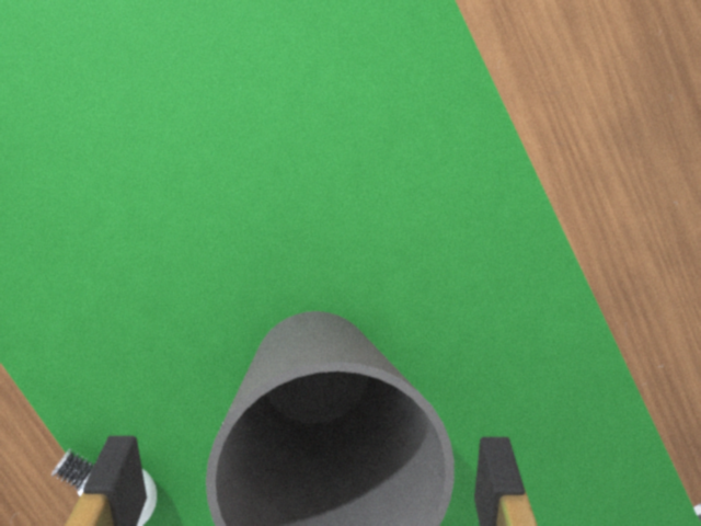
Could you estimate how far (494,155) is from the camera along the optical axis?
0.313 metres

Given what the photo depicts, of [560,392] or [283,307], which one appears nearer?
[283,307]

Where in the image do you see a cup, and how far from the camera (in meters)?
(328, 436), 0.313 meters

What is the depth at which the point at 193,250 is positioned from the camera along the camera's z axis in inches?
12.08

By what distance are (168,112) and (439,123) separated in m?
0.118

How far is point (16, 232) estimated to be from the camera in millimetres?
297

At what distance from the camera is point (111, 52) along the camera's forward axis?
0.287 m

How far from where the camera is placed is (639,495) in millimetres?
356

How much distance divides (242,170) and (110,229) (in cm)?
6.3

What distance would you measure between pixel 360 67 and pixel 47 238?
15.4cm

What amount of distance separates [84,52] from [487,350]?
222mm

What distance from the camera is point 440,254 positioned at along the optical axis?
319 mm

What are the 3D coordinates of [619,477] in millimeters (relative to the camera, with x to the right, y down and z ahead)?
(137, 109, 353)

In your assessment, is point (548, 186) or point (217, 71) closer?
point (217, 71)

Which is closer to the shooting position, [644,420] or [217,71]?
[217,71]

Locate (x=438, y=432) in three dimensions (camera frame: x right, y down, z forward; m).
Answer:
(0.029, 0.055, 0.224)

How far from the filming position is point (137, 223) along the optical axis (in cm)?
30.2

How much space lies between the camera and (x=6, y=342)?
1.004ft
